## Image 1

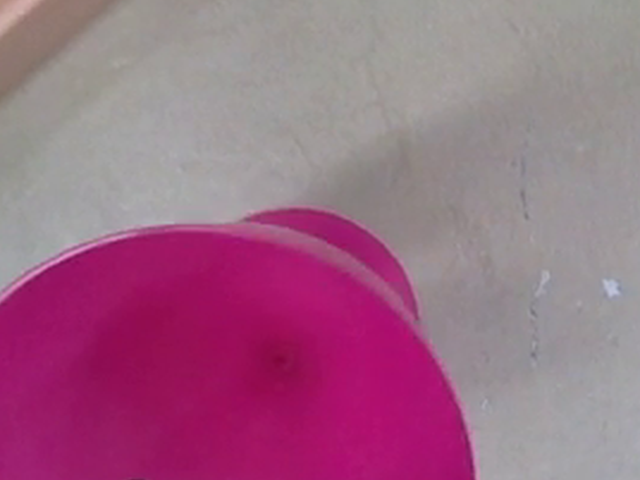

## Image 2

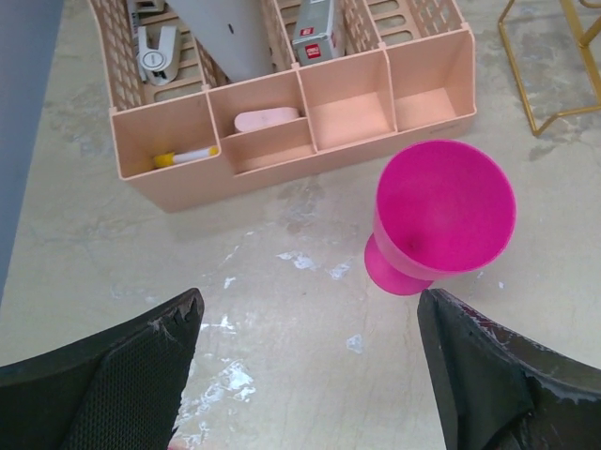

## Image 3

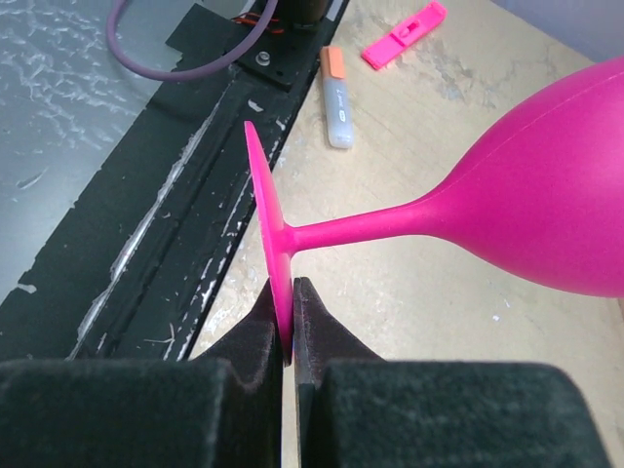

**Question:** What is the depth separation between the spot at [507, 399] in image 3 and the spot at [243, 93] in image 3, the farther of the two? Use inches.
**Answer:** It's 13.6 in deeper.

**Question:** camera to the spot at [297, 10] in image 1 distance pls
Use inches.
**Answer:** 12.4 in or so.

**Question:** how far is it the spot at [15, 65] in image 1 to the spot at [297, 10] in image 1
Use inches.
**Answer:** 3.2 in

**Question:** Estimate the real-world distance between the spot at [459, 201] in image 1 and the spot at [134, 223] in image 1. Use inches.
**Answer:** That's roughly 3.9 in.

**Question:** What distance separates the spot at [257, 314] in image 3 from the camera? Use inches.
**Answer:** About 4.1 in from the camera.

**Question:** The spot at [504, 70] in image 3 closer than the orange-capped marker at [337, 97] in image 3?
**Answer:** no

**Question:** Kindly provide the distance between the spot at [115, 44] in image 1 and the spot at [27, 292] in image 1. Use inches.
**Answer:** Roughly 6.9 in.

